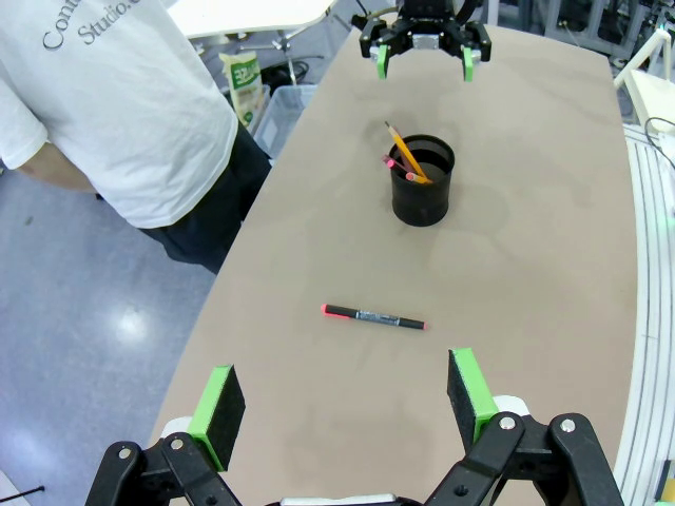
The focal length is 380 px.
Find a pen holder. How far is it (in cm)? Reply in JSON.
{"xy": [420, 205], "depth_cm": 48.6}
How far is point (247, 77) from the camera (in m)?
1.71
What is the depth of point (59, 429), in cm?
146.5
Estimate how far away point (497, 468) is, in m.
0.08
